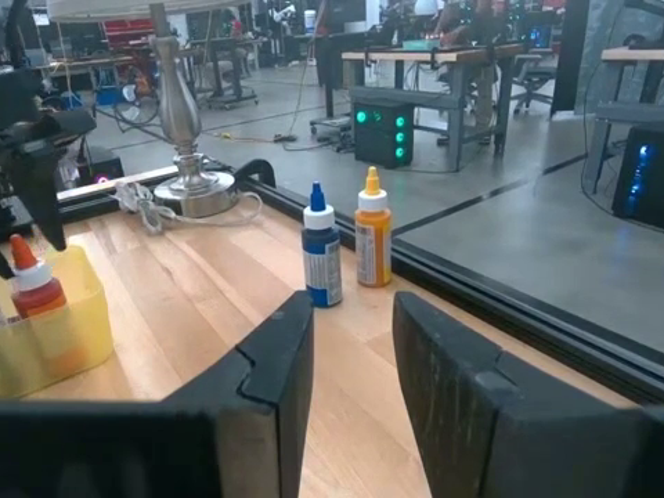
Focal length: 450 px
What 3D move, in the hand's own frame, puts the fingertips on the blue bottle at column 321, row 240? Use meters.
right by 0.004 meters, down by 0.078 meters and forward by 0.282 meters
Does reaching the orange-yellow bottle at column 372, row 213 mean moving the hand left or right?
right
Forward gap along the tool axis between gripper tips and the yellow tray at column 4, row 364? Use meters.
0.180 meters
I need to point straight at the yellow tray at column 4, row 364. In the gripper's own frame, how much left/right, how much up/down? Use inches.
left by 9.2 inches and down by 5.5 inches
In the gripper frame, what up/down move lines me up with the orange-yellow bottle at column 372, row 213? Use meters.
down by 0.063 meters
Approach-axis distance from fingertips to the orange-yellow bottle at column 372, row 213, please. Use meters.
0.315 meters
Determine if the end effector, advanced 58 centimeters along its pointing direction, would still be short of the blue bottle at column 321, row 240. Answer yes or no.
no
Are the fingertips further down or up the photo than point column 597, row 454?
up
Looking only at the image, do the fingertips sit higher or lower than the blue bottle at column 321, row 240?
lower
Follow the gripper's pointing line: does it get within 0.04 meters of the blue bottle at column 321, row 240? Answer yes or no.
no
